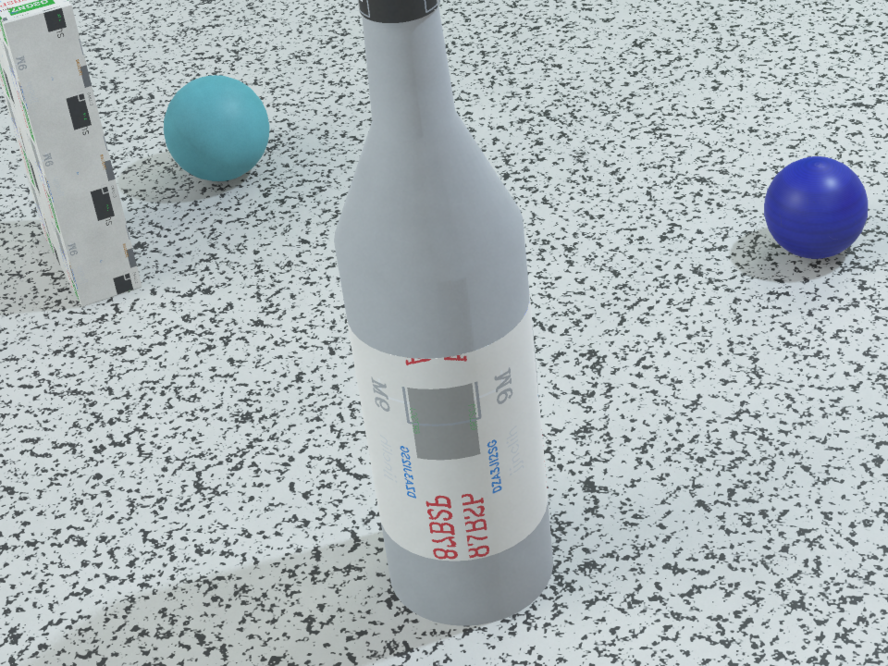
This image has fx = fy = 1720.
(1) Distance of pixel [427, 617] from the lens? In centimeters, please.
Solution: ~77.0 centimetres
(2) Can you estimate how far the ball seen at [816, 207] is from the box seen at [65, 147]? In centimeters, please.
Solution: ~41.1 centimetres
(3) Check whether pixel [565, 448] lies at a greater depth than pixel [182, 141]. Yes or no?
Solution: no
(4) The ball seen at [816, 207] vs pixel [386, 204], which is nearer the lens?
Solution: pixel [386, 204]
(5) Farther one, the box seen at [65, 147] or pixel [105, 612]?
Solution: the box seen at [65, 147]
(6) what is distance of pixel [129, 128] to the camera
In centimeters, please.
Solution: ~117.2 centimetres
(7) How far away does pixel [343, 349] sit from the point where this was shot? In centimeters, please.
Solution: ~94.2 centimetres
